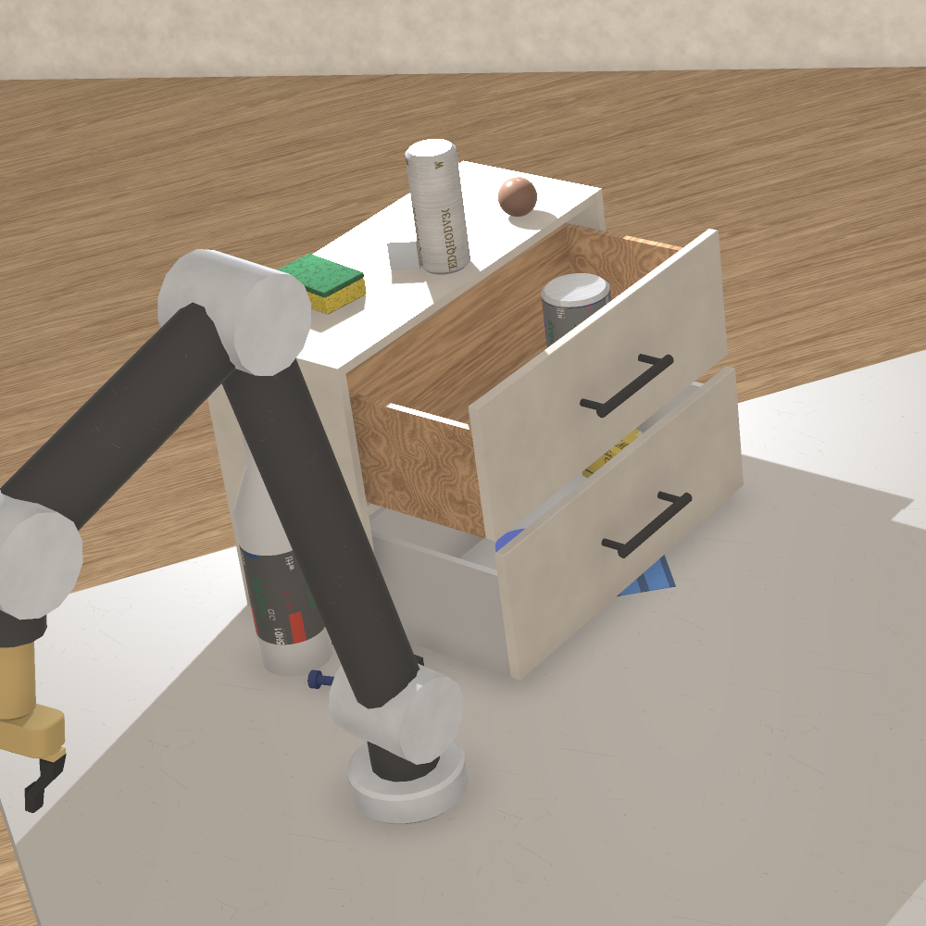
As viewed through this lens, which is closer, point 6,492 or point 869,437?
point 6,492

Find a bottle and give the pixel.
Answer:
(276, 583)

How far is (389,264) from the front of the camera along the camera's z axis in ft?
8.697

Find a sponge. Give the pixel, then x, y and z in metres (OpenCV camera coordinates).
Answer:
[327, 281], at (-0.140, -0.186, 2.571)

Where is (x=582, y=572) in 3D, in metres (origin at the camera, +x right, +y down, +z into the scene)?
(0.124, 0.113, 2.582)

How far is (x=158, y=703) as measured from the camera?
2.599m

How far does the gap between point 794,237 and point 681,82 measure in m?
0.899

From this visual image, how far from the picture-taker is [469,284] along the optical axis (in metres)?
2.599

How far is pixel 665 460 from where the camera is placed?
8.733ft

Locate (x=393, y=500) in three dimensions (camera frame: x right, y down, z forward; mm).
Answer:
(-71, 38, 2528)

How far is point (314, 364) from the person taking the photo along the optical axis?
2476 mm

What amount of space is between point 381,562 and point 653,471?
306 mm

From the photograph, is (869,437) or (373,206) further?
(373,206)

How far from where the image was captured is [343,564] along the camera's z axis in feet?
7.268

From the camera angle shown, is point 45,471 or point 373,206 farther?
point 373,206

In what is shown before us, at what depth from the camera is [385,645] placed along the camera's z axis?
89.98 inches

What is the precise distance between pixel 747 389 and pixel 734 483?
1.741 metres

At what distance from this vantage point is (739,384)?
178.42 inches

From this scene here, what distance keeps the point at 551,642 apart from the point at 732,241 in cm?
260.2
